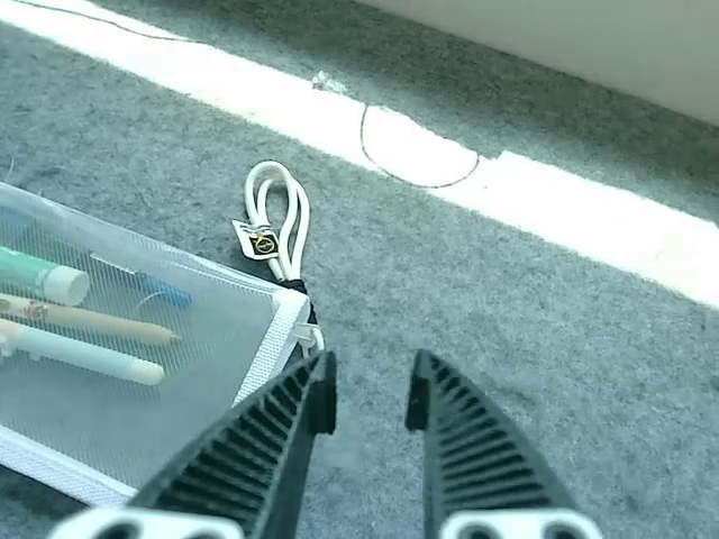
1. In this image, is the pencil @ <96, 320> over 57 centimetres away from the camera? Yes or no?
no
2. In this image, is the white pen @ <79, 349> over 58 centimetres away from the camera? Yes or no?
no
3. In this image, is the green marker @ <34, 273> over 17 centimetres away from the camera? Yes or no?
yes
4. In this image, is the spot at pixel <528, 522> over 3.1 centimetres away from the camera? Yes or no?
yes
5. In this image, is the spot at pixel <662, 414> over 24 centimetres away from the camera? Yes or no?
yes
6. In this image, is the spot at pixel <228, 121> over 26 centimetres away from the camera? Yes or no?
yes
